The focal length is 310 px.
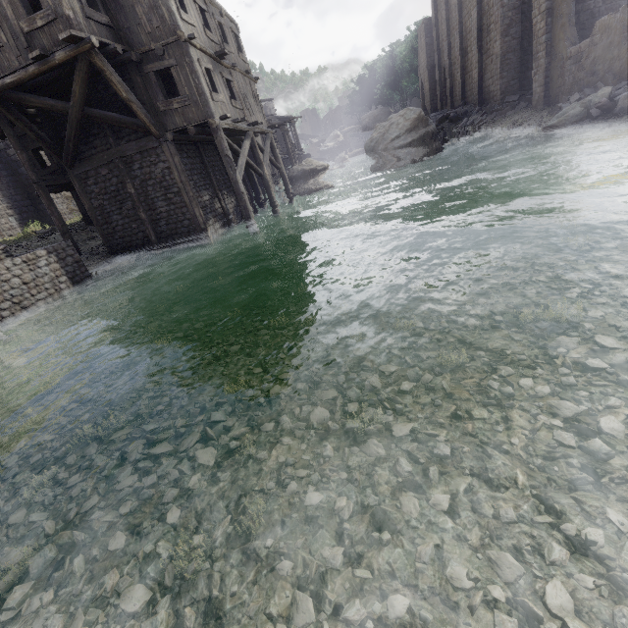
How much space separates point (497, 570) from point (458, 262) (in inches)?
216

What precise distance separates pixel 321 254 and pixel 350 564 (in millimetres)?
7923

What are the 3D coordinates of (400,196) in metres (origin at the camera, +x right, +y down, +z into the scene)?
(3.82, -5.15, 13.80)

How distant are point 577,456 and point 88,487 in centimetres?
488

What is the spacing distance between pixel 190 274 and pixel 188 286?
4.17 feet

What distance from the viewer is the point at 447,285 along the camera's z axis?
5.74m

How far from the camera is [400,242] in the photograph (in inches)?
336

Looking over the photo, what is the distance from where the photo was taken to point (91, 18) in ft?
34.4

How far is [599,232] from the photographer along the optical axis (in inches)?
237

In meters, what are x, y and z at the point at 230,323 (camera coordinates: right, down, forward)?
(-1.76, 0.20, 6.58)

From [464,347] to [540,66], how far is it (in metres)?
24.0

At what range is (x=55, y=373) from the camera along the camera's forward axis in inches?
231

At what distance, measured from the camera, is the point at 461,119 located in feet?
95.5

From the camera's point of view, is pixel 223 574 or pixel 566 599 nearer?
pixel 566 599

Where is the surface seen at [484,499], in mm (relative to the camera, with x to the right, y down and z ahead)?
(1348, 1472, 2486)

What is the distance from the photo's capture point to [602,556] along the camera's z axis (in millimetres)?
2020

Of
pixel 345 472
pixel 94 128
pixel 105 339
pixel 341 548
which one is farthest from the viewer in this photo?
pixel 94 128

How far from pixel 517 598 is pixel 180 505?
9.24ft

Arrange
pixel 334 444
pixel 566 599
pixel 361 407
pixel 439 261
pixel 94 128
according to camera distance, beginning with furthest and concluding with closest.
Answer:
pixel 94 128 > pixel 439 261 > pixel 361 407 > pixel 334 444 > pixel 566 599

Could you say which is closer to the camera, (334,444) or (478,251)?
(334,444)

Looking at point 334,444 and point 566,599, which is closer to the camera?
point 566,599

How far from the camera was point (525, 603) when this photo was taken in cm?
189

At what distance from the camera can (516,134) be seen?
55.2 feet
